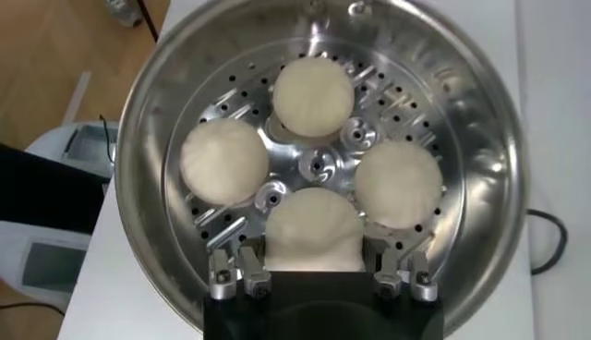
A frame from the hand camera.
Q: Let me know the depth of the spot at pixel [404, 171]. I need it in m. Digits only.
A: 0.246
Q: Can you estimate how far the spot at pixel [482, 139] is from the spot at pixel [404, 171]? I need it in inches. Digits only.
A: 2.7
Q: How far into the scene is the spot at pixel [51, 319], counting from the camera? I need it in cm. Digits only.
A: 107.0
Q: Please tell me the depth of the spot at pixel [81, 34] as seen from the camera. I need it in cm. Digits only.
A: 136.0
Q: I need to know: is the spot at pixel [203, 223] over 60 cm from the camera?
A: Nope.
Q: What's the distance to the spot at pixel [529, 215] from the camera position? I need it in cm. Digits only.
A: 43.6
